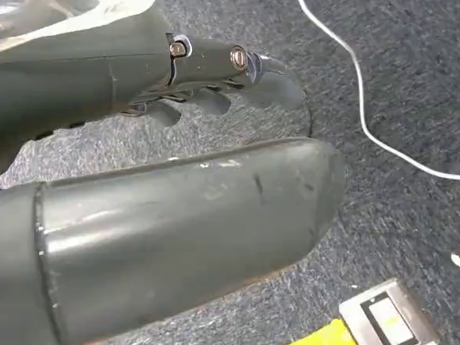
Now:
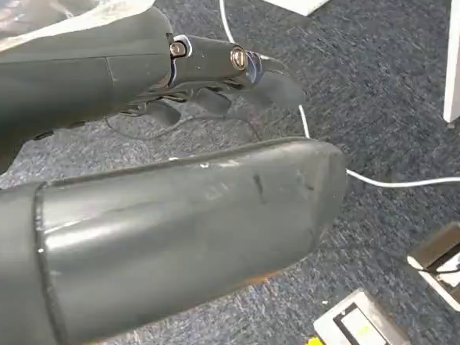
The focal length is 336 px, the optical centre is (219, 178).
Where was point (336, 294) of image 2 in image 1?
[368, 280]
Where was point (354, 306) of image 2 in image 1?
[385, 295]
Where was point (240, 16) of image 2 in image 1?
out of view
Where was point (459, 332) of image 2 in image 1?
out of view
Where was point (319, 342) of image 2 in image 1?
[342, 324]
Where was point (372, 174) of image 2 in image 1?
[427, 161]
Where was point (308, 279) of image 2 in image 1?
[339, 261]
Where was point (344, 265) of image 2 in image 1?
[380, 252]
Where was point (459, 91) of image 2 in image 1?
out of view
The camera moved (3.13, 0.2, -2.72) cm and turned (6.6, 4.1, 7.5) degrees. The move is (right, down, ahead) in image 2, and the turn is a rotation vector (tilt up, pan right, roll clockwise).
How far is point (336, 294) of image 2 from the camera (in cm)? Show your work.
In image 1: (368, 280)
Lens distortion: small
Without the rotation = (368, 280) rotated by (-6.6, -4.1, -7.5) degrees = (360, 301)
Disparity in x = 360 - 336 = 24 px
Pixels from centre = 360 - 219 = 141 px
Depth = (focal length * move right - pixels from centre * move ahead) / disparity = (336 * 3.13 - 141 * (-2.72)) / 24 = (1051.68 - (-383.52)) / 24 = 1435.2 / 24 = 59.8 cm
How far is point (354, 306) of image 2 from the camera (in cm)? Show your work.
In image 1: (385, 295)
Lens distortion: small
Without the rotation = (385, 295) rotated by (-6.6, -4.1, -7.5) degrees = (379, 314)
Disparity in x = 379 - 354 = 25 px
Pixels from centre = 379 - 219 = 160 px
Depth = (focal length * move right - pixels from centre * move ahead) / disparity = (336 * 3.13 - 160 * (-2.72)) / 25 = (1051.68 - (-435.2)) / 25 = 1486.88 / 25 = 59.5 cm
